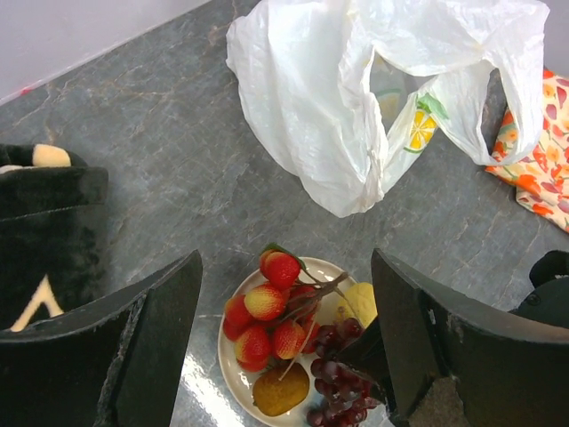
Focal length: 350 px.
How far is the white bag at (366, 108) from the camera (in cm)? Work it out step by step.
Actual span: about 35.4 cm
Opposite edges: (242, 108), (541, 108)
Apparent span = 541 - 242 = 299 px
Distance from the camera = focal length * actual span / apparent span = 350 * 35.4 / 299 = 41.4 cm
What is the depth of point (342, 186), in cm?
38.8
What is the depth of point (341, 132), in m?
0.38
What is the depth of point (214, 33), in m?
0.53
